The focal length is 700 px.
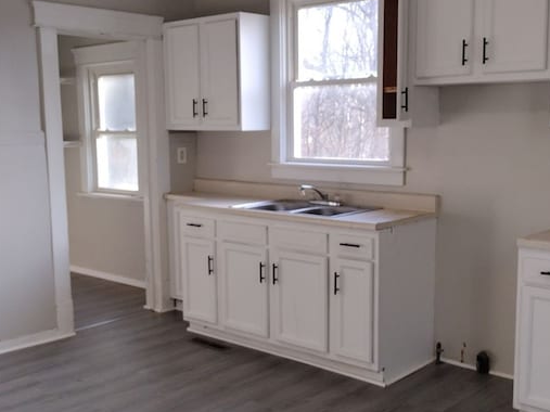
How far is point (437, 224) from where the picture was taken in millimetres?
3962

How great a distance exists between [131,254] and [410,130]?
2.92 m

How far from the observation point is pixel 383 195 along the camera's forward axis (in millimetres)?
4153

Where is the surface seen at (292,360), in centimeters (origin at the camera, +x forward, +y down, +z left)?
(406, 91, -10)

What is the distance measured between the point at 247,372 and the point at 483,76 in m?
2.01

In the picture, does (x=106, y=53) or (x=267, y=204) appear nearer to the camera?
(x=267, y=204)

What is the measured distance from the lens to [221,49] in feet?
15.1

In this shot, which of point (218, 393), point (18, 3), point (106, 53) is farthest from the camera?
point (106, 53)

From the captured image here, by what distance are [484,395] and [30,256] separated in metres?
2.82

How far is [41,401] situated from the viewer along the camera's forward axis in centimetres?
352

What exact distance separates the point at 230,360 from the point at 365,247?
1121mm

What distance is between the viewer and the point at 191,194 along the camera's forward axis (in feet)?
16.6

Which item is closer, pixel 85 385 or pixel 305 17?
pixel 85 385

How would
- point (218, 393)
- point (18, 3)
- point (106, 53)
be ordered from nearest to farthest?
1. point (218, 393)
2. point (18, 3)
3. point (106, 53)

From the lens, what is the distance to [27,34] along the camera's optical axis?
4279mm

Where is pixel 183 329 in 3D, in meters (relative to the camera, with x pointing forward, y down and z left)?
(4.72, 0.84, 0.62)

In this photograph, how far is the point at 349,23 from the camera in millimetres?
4259

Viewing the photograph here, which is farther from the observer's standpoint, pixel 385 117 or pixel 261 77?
pixel 261 77

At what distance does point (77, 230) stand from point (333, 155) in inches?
119

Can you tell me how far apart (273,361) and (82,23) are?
249 cm

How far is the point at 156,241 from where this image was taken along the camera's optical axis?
5.19 meters

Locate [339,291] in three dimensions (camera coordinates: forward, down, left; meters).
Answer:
(3.73, 0.46, -0.34)

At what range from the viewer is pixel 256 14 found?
4634 millimetres
